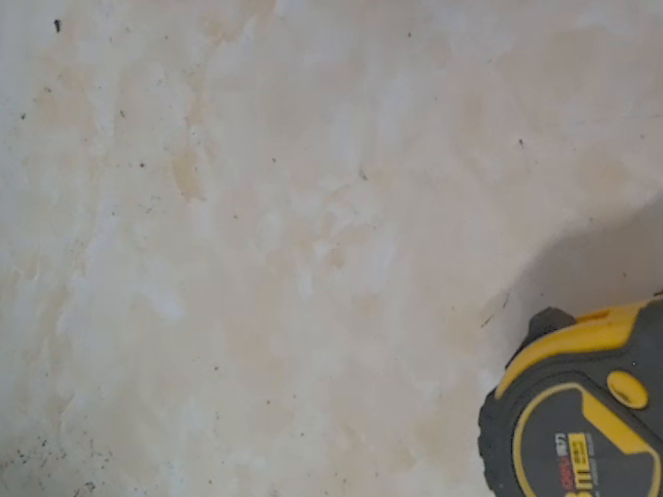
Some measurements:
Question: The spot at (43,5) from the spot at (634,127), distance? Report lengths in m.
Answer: ~0.254 metres.

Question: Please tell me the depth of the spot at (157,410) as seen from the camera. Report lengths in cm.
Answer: ~31.3 centimetres.

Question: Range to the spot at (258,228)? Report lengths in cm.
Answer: ~26.2 centimetres.

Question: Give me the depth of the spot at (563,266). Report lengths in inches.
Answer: ~7.5 inches.

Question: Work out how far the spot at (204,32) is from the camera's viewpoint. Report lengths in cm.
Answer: ~26.3 centimetres.

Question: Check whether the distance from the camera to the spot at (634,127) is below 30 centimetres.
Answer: Yes.

